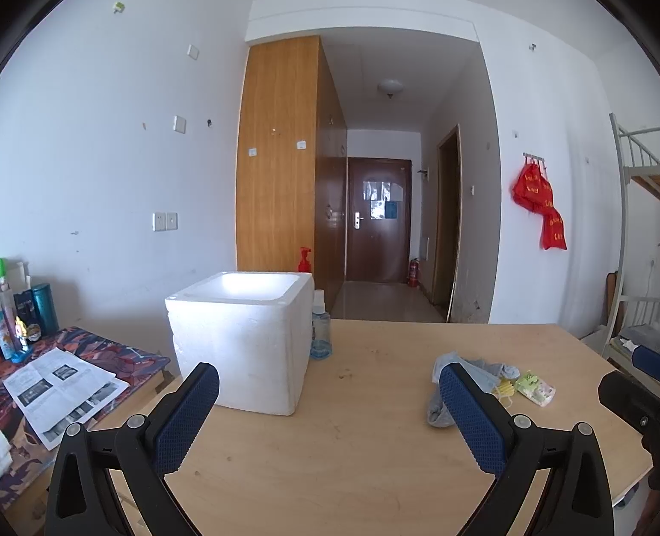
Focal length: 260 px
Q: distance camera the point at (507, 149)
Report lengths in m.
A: 1.362 m
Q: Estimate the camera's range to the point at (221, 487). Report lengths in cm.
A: 18.1 cm
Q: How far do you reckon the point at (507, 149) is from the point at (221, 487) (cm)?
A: 206.0 cm
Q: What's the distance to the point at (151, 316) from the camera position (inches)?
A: 39.5 in
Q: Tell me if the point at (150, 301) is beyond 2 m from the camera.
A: no
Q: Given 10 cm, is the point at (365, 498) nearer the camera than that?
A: no
